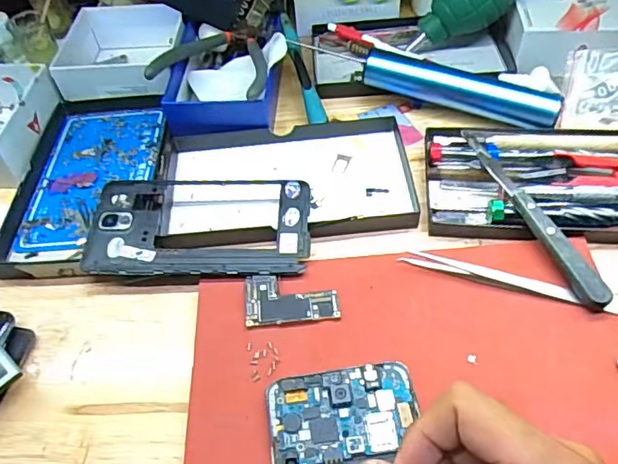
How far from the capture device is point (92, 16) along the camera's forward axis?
0.523 meters

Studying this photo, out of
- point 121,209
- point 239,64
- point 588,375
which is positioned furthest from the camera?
point 239,64

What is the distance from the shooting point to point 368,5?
1.656 ft

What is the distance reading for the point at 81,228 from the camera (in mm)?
375

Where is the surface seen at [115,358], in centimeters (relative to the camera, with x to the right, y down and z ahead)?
(-11.6, 7.6, 31.8)

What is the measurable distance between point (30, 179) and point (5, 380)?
169 mm

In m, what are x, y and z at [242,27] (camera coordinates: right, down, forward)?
(-0.062, -0.189, 0.491)

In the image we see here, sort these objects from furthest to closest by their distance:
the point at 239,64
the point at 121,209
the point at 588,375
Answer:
the point at 239,64
the point at 121,209
the point at 588,375

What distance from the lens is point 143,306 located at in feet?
1.108

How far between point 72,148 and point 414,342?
1.030 feet

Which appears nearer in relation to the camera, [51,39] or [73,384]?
[73,384]

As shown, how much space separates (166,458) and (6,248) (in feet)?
0.635

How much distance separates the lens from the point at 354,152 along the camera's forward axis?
0.412 meters

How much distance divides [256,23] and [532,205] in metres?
0.325

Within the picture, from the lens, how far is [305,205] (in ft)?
1.184

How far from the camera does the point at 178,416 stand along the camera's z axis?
0.289 meters

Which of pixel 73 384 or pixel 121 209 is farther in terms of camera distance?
pixel 121 209

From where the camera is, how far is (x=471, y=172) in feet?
1.276

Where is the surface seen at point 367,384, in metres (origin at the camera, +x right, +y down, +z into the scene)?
(0.031, 0.081, 0.282)

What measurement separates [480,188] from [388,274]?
4.16 inches

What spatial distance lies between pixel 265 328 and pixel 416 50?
0.312 meters

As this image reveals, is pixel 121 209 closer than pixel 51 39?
Yes

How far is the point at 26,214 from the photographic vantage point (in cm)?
38.7
